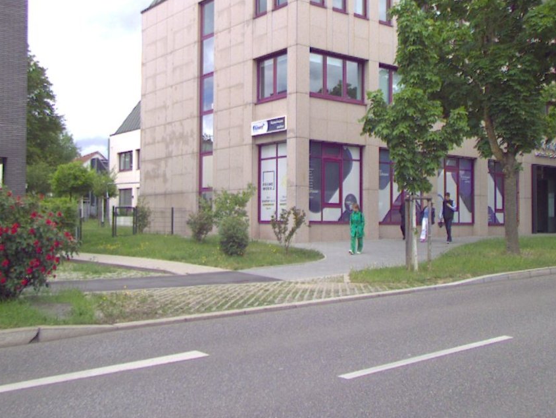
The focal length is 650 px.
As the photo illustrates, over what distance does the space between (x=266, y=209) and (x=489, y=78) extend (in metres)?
10.4

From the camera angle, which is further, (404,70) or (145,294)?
(404,70)

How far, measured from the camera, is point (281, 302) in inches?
380

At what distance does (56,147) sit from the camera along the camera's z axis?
191ft

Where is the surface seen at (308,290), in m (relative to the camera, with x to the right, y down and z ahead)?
(0.51, 1.37, 11.50)

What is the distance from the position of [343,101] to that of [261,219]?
17.7ft

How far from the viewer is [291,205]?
77.9 ft

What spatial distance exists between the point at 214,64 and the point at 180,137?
391 cm

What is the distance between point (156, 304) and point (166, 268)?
6.76 meters

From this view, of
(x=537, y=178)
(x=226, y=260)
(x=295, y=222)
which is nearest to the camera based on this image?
(x=226, y=260)

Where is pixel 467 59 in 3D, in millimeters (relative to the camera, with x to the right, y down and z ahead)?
(6187, -4711, 21912)

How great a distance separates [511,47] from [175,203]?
55.9ft

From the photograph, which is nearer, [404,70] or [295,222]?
[404,70]

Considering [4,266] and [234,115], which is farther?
[234,115]

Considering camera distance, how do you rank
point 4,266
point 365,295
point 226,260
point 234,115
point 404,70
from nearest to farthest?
point 4,266, point 365,295, point 404,70, point 226,260, point 234,115

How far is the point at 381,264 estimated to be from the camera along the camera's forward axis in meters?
15.7

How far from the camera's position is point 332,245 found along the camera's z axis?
859 inches

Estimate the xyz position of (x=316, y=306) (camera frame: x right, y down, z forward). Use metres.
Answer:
(0.55, 1.36, 9.61)

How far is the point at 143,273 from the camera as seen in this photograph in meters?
15.4

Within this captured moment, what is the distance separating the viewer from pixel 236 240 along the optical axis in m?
19.0

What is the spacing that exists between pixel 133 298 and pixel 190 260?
8.25m

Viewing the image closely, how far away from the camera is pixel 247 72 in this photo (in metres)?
25.9

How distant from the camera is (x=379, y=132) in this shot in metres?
14.9
